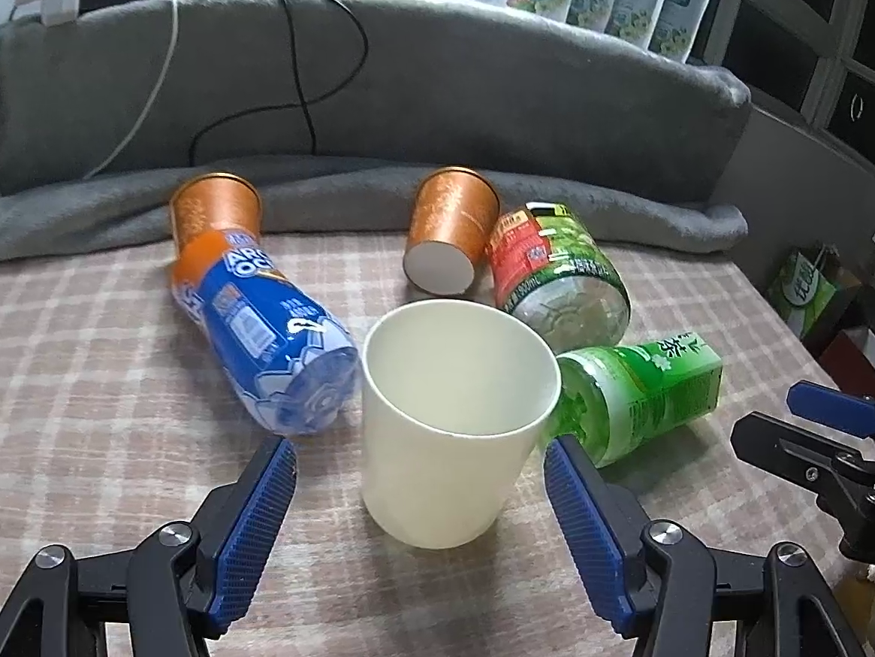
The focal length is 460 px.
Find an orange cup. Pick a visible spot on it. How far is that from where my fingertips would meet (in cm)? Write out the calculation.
Where the fingertips would meet: at (420, 443), depth ~ 13.1 cm
Orange cup: at (457, 207), depth ~ 33.0 cm
Ahead = object depth - fingertip depth = 33.0 - 13.1 = 19.9 cm
Right of the fingertips ~ 2.6 cm
Down from the fingertips ~ -11.8 cm
Distance = sqrt(ahead**2 + right**2 + down**2) = sqrt(19.9**2 + 2.6**2 + (-11.8)**2) = 23.3 cm
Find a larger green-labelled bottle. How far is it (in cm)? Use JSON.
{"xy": [623, 397], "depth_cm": 21.3}
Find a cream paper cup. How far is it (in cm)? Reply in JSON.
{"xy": [460, 386], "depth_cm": 21.1}
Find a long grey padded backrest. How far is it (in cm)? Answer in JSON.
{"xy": [460, 81], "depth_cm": 36.1}
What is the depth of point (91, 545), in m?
0.164
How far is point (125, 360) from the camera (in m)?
0.251
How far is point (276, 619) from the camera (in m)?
0.165
